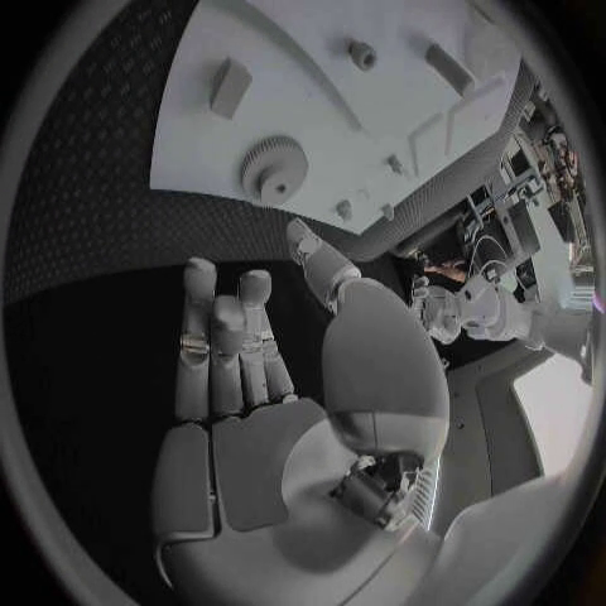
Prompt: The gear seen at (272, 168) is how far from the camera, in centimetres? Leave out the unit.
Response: 11.5

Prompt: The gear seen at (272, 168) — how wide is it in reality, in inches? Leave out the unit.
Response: 2.1

